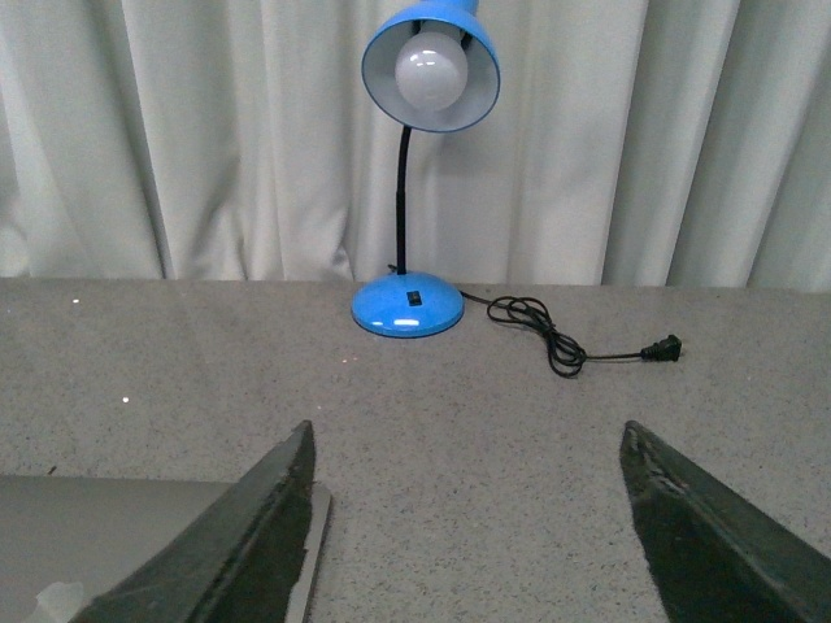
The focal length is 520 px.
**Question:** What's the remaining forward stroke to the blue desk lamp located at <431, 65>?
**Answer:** ~0.37 metres

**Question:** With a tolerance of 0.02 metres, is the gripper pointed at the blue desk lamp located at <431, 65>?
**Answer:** no

